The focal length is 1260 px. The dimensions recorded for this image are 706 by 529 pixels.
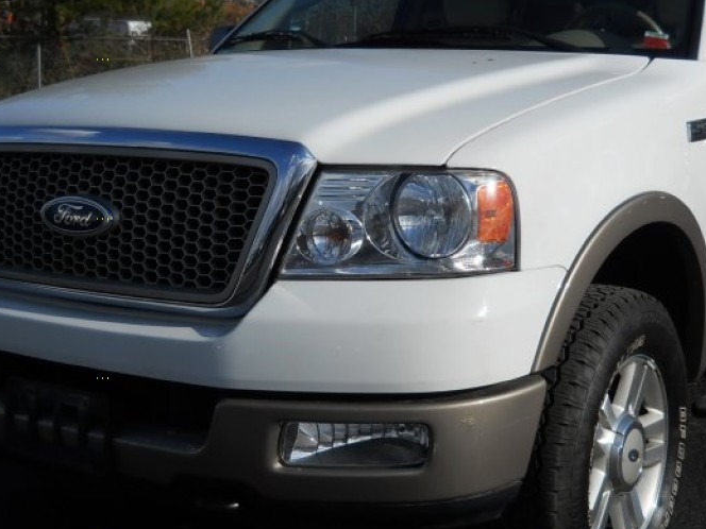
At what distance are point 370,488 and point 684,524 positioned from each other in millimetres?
1553

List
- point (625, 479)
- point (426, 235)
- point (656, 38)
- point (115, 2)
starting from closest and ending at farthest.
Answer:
1. point (426, 235)
2. point (625, 479)
3. point (656, 38)
4. point (115, 2)

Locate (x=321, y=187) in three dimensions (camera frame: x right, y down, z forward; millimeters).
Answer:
(-68, -168, 2752)

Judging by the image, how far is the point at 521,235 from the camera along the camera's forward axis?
2777mm

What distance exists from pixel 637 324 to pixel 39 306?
4.82 feet

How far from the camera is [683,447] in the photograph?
11.8 ft

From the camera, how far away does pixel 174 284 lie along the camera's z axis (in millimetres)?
2899

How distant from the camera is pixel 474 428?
8.81 ft

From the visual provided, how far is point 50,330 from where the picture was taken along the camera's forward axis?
297 cm

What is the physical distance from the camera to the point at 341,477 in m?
2.73

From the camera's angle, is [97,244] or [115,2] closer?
[97,244]

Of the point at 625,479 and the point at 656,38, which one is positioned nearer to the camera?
the point at 625,479

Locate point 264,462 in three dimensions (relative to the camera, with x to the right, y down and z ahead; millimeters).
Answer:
(-190, 426, 2729)

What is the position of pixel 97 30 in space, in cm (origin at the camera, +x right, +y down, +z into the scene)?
(-484, -445, 2420)

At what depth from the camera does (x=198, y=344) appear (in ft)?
9.00

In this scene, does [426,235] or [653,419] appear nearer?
[426,235]

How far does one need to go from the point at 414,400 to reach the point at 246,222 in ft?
1.78

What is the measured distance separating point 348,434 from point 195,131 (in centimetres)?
77

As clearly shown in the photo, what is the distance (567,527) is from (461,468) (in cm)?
41

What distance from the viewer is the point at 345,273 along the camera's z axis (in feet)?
8.87

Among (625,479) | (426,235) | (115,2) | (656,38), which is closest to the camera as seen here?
(426,235)

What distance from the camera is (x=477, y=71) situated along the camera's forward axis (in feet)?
11.1

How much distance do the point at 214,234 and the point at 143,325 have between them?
0.86 feet
